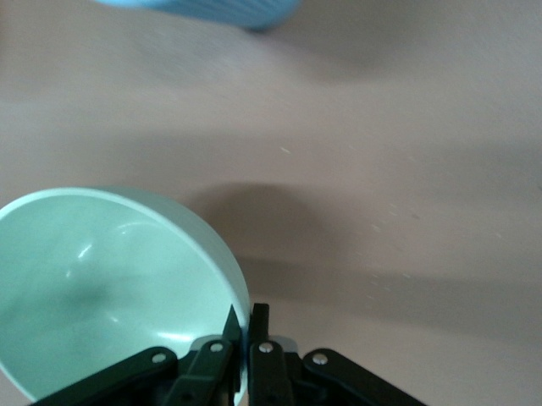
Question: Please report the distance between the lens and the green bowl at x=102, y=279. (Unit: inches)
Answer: around 7.3 inches

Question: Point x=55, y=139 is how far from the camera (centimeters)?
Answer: around 24.1 centimeters

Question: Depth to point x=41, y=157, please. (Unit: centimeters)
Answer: around 25.0 centimeters

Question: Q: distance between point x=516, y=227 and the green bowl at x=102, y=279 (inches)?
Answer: around 9.1 inches

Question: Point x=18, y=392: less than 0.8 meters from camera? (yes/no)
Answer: yes

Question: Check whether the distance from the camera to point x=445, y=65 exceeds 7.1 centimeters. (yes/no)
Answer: yes

